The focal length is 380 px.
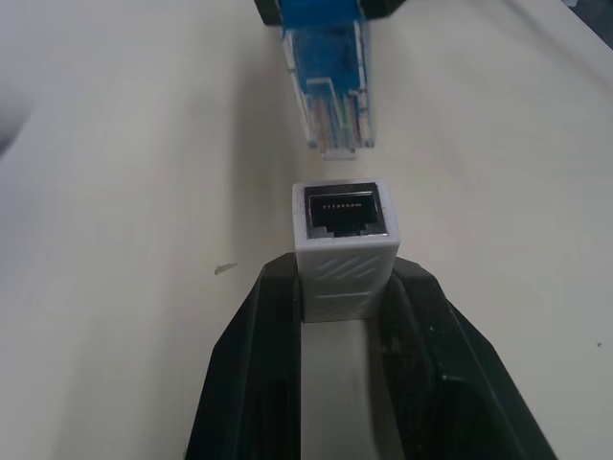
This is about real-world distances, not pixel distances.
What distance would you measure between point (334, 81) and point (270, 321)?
5.1 cm

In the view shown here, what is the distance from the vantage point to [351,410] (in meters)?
0.084

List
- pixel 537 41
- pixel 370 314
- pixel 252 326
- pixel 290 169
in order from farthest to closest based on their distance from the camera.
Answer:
pixel 537 41
pixel 290 169
pixel 370 314
pixel 252 326

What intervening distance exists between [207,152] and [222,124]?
0.018 metres

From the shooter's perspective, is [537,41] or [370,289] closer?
[370,289]

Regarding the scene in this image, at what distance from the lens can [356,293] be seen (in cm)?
8.6

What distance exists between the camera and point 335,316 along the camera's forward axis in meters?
0.094

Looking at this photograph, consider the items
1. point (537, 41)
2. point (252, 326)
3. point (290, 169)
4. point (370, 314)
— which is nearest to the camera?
point (252, 326)

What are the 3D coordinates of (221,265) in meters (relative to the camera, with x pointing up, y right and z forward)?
(-0.010, -0.024, 0.109)

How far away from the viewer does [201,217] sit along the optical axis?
121mm

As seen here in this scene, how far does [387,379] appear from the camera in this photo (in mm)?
83

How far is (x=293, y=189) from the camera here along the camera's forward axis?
0.083 meters

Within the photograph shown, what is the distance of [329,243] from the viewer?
7.4 centimetres

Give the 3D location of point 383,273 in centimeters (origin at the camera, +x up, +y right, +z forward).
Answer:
(-0.9, 1.6, 8.1)

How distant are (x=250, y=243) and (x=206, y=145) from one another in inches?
2.06

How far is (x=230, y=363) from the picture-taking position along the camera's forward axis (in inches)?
2.48

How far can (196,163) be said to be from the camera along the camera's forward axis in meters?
0.137

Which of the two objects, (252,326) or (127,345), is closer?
(252,326)

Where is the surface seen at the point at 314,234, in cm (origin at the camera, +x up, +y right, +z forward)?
(-0.1, 0.2, 7.6)

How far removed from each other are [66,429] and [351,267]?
0.074 meters

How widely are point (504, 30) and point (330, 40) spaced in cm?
16.6

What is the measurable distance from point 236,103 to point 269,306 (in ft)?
0.377

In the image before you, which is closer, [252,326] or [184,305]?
[252,326]
